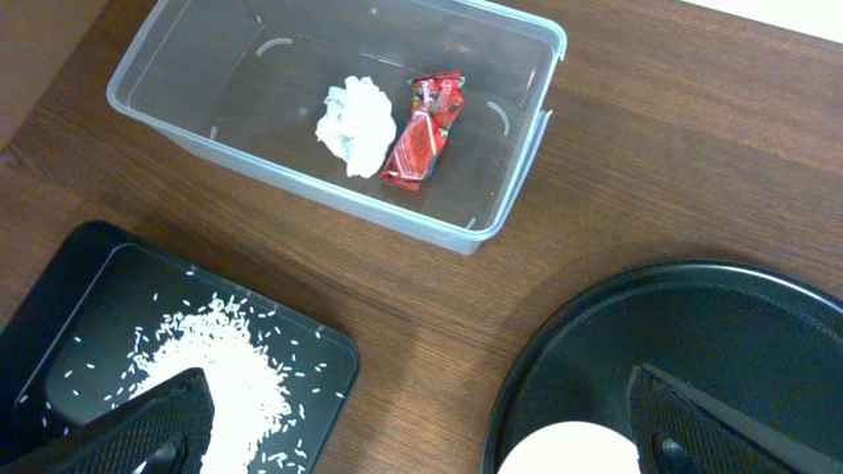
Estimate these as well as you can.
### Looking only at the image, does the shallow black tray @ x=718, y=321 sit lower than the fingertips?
No.

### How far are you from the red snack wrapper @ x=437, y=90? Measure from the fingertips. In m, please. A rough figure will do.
~0.35 meters.

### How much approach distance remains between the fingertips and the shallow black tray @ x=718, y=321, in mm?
~216 millimeters.

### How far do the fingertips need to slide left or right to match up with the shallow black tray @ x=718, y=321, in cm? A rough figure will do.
25 centimeters to the right.

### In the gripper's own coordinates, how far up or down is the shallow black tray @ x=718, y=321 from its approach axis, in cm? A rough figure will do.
15 centimeters down.

